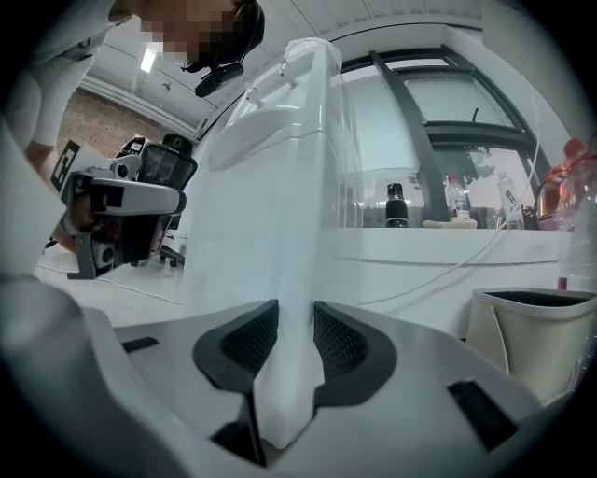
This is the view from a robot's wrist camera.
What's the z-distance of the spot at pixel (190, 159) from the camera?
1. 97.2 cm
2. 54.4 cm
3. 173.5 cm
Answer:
1
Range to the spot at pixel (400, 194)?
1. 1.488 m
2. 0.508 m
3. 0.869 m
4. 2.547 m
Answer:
2
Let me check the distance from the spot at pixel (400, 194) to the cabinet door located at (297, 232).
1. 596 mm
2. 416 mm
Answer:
1
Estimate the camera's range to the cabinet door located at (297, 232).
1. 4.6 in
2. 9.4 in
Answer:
1
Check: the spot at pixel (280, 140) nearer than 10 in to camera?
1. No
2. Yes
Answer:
2
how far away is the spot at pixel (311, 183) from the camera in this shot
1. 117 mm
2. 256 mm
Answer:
1
